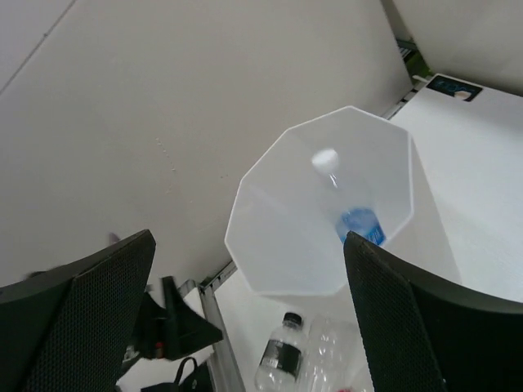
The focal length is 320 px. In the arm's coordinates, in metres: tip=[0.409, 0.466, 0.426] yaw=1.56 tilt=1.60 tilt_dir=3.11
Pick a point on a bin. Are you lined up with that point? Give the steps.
Bin: at (270, 245)
Where the gripper would land, going straight down: (464, 388)
Offset right in the picture ≈ -0.124 m
Offset up in the picture ≈ 0.139 m
Picture right, in the arm's axes = (cos(yaw), sin(yaw)) = (cos(1.56), sin(1.56)) = (0.011, 1.000)
Picture up, in the arm's axes = (-sin(yaw), cos(yaw)) = (-1.000, 0.011)
Move = offset right · picture right + offset up · picture up = -0.124 · (0.011, 1.000) + 0.139 · (-1.000, 0.011) = (-0.140, -0.122) m
New position = tip + move = (0.409, 0.466) + (-0.140, -0.122) = (0.269, 0.344) m
Distance to move = √((-0.140)² + (-0.122)²) = 0.186 m
Lined up (within 0.02 m)? 0.186 ≥ 0.02, so no
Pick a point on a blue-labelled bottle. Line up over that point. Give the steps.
Blue-labelled bottle: at (359, 222)
Where the gripper would land, going straight down: (464, 388)
Offset right in the picture ≈ -0.026 m
Offset up in the picture ≈ 0.168 m
Picture right, in the arm's axes = (cos(yaw), sin(yaw)) = (cos(1.56), sin(1.56)) = (0.011, 1.000)
Picture up, in the arm's axes = (-sin(yaw), cos(yaw)) = (-1.000, 0.011)
Move = offset right · picture right + offset up · picture up = -0.026 · (0.011, 1.000) + 0.168 · (-1.000, 0.011) = (-0.168, -0.024) m
New position = tip + move = (0.409, 0.466) + (-0.168, -0.024) = (0.241, 0.442) m
Distance to move = √((-0.168)² + (-0.024)²) = 0.170 m
Lined up to begin with (within 0.02 m)? 0.170 ≥ 0.02, so no
